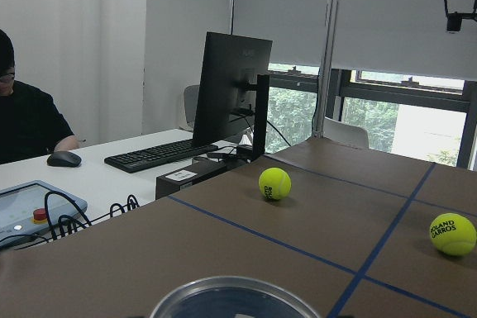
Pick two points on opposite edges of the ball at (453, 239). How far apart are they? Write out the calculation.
Actual span: about 6.8 cm
Edge pixels: (453, 213), (453, 255)
Span in the image = 255 - 213 = 42 px
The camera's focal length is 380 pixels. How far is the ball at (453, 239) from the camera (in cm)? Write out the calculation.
Distance from the camera = focal length * actual span / span in the image = 380 * 6.8 / 42 = 61.5 cm
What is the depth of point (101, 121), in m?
2.60
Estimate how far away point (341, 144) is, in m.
1.34
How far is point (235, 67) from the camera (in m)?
1.16
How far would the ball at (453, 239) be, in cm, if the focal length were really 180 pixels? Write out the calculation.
Distance from the camera = focal length * actual span / span in the image = 180 * 6.8 / 42 = 29.1 cm
